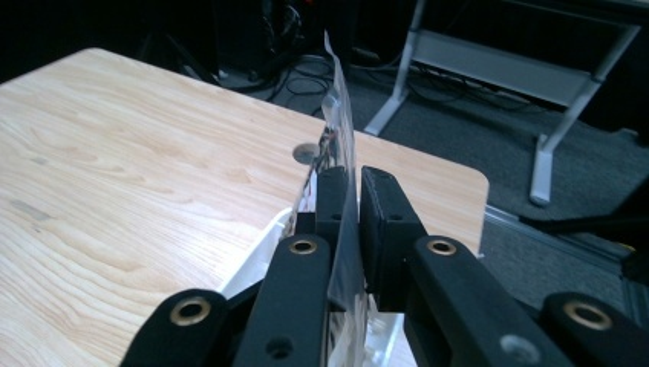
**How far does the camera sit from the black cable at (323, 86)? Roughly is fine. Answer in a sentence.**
From the lens, the black cable at (323, 86) is about 71 inches away.

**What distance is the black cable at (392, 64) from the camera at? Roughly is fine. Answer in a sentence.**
The picture puts the black cable at (392, 64) at a depth of 75 inches.

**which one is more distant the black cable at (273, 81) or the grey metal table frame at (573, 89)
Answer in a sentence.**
Comparing how far the black cable at (273, 81) and the grey metal table frame at (573, 89) are from the camera, the farther is the black cable.

